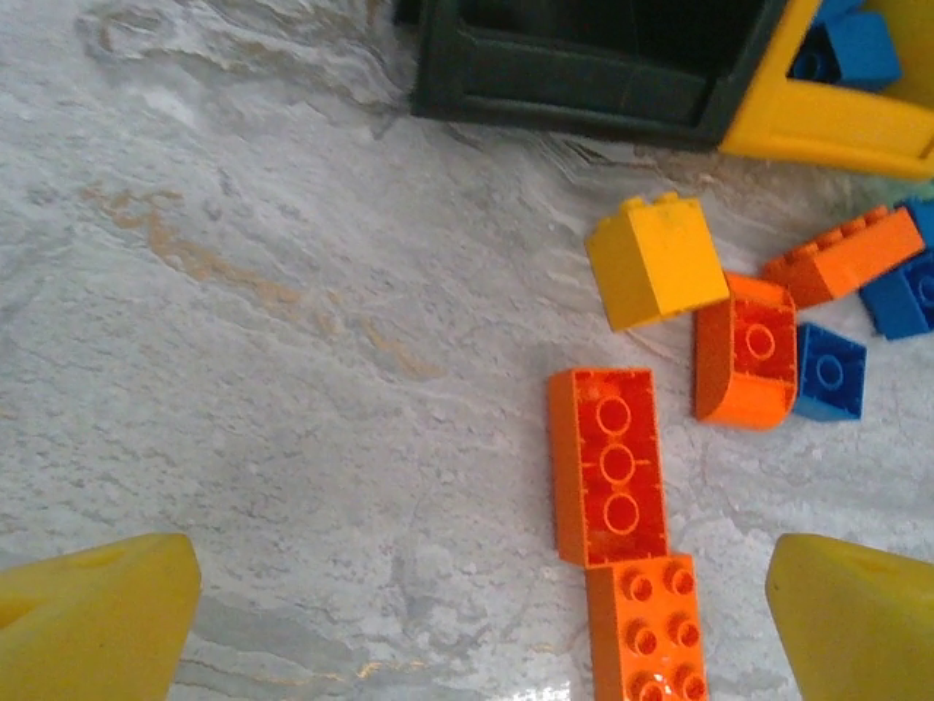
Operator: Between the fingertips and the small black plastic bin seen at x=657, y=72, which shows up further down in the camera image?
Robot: the fingertips
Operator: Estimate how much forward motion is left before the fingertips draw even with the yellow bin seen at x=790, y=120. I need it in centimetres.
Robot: 16.6
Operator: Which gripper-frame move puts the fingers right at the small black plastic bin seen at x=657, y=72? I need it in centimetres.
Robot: right by 6.0, then up by 7.4, then forward by 15.0
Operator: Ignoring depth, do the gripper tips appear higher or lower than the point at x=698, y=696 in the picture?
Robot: higher
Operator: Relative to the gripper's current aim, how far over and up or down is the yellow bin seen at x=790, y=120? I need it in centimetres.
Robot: right by 11.8, then up by 5.8
